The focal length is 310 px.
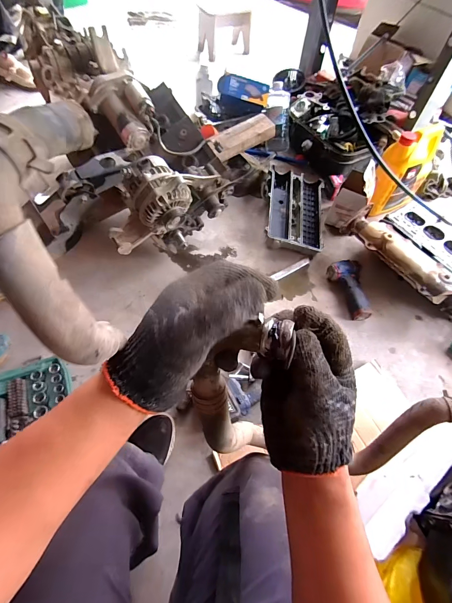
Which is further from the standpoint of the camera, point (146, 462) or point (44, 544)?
point (146, 462)

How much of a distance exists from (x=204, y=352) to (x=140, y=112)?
2.613 ft

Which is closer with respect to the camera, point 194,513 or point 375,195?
point 194,513

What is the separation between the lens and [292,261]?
104.3 centimetres

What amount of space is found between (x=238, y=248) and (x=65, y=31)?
0.829 metres

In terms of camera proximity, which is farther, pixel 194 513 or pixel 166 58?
pixel 166 58

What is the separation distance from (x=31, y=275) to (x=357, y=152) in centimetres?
132.2

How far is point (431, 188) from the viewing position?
123.6 cm

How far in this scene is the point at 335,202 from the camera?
1090 mm

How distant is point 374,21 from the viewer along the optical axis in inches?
55.64

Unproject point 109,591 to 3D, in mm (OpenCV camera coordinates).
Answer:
(-106, 263, 278)

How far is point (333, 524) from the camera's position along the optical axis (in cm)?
25.2

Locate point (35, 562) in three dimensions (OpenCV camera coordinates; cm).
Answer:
(-14.1, 19.3, 22.7)

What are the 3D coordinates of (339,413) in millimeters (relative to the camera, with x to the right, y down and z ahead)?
(91, 90, 246)

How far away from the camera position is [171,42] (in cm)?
185.0

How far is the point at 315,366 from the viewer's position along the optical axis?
23.9cm

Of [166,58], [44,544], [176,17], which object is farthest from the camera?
[176,17]

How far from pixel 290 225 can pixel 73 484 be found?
981 mm

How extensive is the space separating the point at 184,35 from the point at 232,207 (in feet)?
4.845

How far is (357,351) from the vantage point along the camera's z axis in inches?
36.68

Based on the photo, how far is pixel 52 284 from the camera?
10.8 cm

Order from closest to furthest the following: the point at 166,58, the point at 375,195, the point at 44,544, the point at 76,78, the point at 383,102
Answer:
1. the point at 44,544
2. the point at 76,78
3. the point at 375,195
4. the point at 383,102
5. the point at 166,58

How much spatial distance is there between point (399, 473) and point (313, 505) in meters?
0.509
